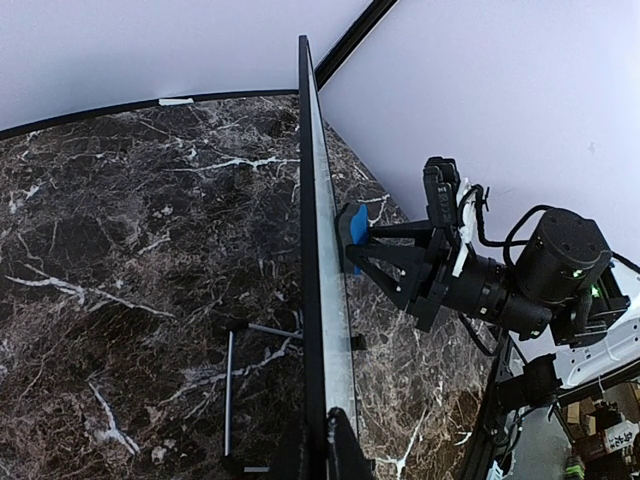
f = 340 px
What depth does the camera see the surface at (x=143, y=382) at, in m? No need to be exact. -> That's 0.26 m.
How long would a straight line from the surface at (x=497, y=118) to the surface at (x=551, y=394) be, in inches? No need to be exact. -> My estimate is 20 in.
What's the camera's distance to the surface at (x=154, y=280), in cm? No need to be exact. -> About 32 cm.
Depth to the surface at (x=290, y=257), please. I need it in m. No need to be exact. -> About 0.44 m from the camera.
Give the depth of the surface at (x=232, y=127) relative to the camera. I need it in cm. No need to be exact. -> I'd estimate 52 cm.
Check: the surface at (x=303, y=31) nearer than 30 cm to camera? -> no
